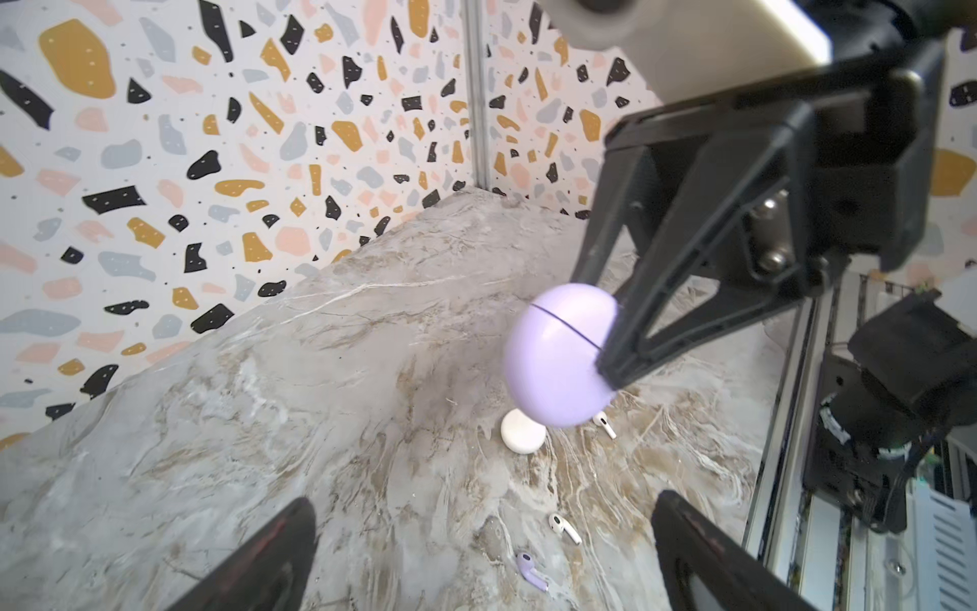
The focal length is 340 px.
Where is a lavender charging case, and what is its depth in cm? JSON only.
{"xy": [557, 387], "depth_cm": 11.3}
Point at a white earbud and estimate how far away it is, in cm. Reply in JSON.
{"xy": [561, 527], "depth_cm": 31.8}
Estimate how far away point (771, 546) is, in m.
0.31
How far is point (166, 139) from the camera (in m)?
0.45
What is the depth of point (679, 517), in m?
0.08
